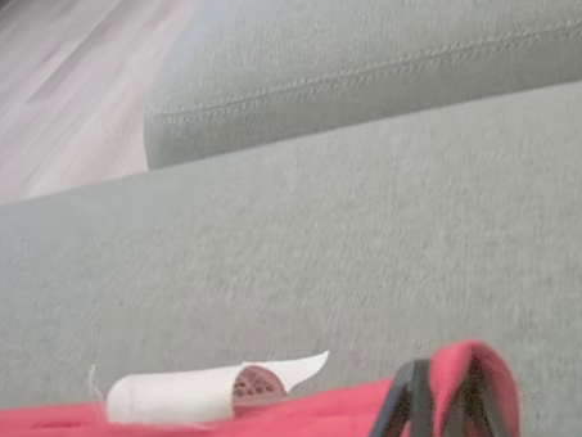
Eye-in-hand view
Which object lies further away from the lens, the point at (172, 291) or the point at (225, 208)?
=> the point at (225, 208)
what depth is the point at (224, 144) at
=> 0.544 metres
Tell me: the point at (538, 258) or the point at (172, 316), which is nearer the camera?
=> the point at (538, 258)
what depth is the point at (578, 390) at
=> 0.161 metres
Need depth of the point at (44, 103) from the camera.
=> 1.814 metres
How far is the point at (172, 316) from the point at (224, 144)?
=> 0.299 metres
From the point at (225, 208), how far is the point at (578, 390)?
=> 0.199 metres
